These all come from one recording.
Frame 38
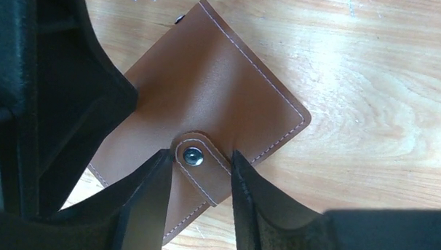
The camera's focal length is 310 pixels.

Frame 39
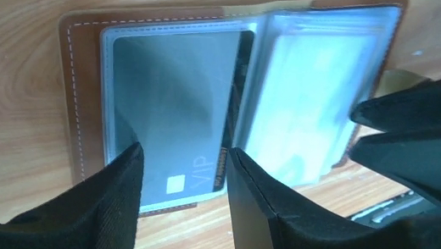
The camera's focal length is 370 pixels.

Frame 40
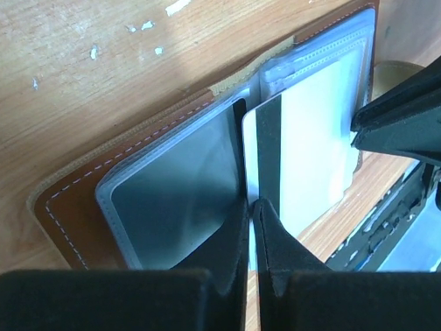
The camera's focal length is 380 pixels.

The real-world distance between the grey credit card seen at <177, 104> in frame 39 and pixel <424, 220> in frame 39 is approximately 121 millimetres.
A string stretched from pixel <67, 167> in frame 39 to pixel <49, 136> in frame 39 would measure 18 millimetres.
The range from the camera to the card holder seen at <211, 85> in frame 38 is 147 millimetres.
